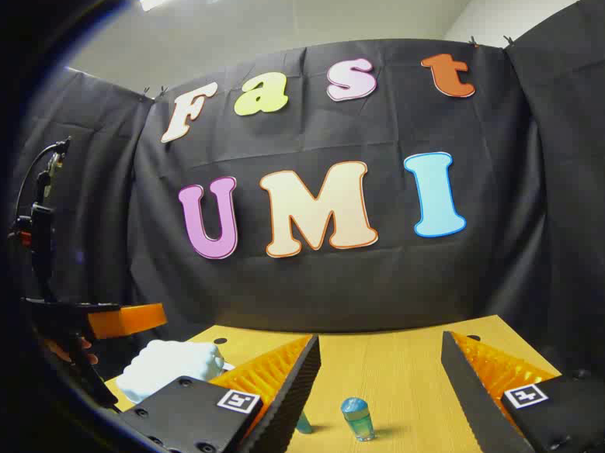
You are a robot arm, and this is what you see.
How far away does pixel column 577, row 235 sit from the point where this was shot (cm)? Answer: 45.6
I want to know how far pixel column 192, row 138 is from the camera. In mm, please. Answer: 999
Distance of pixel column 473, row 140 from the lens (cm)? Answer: 68.6
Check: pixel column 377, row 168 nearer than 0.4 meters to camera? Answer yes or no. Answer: No.
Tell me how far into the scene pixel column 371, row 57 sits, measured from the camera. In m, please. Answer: 0.809
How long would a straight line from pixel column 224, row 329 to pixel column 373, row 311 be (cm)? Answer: 63.8
